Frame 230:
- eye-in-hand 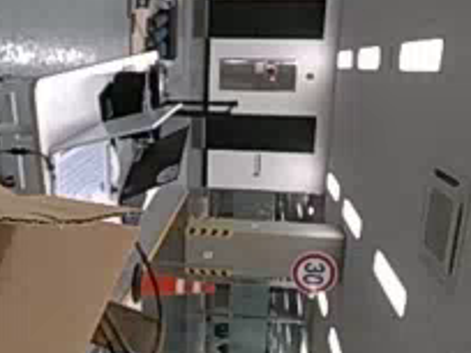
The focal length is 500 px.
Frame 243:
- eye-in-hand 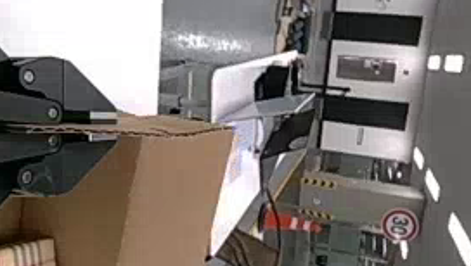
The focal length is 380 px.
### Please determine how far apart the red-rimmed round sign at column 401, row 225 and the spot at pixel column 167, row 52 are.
About 402 centimetres apart.

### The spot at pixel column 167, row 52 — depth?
The spot at pixel column 167, row 52 sits about 238 centimetres away.

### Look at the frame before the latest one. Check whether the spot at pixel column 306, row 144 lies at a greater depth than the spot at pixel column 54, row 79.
yes

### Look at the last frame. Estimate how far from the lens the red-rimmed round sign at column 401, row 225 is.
That's 486 centimetres.

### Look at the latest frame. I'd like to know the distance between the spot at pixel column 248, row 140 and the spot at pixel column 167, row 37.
Approximately 123 centimetres.

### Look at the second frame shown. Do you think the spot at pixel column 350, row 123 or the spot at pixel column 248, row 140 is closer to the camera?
Looks like the spot at pixel column 248, row 140.

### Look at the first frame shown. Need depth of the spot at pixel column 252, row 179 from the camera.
The spot at pixel column 252, row 179 sits about 1084 centimetres away.

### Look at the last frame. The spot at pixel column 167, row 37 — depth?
Close to 236 centimetres.

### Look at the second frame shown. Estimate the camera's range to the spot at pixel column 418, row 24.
The spot at pixel column 418, row 24 sits about 910 centimetres away.

